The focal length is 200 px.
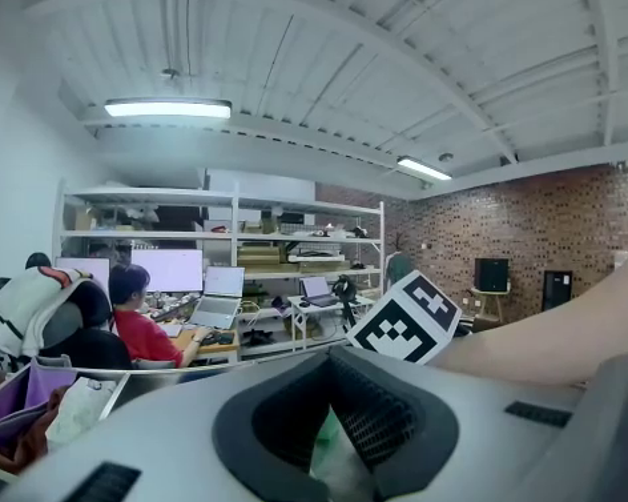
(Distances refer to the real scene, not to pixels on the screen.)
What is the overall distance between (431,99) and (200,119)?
2.640m

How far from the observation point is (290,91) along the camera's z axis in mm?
1733

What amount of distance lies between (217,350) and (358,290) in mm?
2019

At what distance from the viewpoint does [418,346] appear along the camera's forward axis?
136mm

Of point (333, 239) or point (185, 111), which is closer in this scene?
point (185, 111)

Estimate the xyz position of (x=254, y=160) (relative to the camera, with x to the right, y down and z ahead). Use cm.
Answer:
(-84.6, -127.4, 264.5)

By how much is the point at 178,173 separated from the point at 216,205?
1142mm

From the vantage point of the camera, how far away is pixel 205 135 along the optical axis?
2317mm

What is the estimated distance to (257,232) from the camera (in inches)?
84.93

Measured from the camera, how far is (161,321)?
3.963 feet

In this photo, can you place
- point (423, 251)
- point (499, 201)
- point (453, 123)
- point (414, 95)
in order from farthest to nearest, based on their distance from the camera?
point (423, 251) → point (499, 201) → point (453, 123) → point (414, 95)

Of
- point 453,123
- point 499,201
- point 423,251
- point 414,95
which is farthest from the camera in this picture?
point 423,251

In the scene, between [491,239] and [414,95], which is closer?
[414,95]

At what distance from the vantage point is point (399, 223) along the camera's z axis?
454.1 centimetres

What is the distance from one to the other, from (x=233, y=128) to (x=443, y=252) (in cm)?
409.7

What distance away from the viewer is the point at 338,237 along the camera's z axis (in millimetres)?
2508

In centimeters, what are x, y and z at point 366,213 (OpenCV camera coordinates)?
(74.5, -53.4, 275.6)

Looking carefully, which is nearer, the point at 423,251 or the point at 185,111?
the point at 185,111

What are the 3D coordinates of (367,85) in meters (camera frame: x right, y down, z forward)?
(0.508, -1.640, 1.600)

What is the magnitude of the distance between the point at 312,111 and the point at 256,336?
2.750m

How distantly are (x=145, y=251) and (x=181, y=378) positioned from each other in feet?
5.355

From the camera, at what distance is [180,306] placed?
136.8cm

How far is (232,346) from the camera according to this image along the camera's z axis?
40.93 inches
